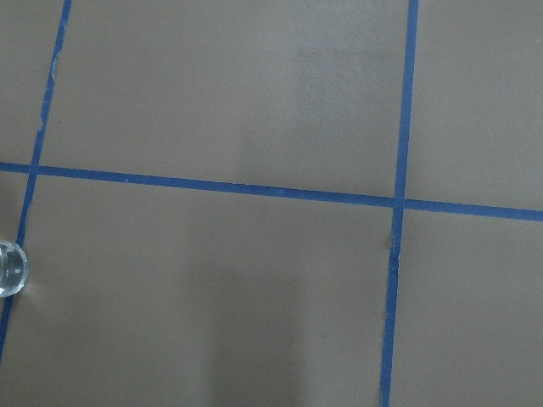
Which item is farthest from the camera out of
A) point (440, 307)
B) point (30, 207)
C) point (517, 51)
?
point (30, 207)

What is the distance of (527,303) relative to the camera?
37.1 cm

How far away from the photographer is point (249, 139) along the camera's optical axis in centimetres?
42.0

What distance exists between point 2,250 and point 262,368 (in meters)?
0.292

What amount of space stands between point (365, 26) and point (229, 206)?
9.55 inches

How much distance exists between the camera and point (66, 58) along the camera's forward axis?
45.7cm

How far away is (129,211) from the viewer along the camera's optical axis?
0.424 m

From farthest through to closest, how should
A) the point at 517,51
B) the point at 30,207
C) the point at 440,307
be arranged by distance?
the point at 30,207, the point at 517,51, the point at 440,307

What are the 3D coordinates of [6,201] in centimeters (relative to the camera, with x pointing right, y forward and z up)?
(-30.0, 44.1, 0.1)

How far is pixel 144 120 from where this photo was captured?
1.430ft

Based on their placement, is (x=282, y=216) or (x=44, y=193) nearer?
(x=282, y=216)

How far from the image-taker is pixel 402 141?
40.3 centimetres

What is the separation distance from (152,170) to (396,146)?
0.260 meters

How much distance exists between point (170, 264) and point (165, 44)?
248mm

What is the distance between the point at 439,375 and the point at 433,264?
0.341 feet

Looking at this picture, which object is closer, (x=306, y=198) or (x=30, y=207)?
(x=306, y=198)

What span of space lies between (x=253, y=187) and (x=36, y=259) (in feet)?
0.822

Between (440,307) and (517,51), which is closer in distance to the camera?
(440,307)

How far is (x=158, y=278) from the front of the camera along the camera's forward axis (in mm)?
411

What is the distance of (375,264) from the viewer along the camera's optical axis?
0.390m

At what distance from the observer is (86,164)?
43.7 cm

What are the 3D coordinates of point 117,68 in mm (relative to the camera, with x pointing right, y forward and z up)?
(-177, 448, 153)

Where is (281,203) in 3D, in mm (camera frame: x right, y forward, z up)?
(9, 408, -2)
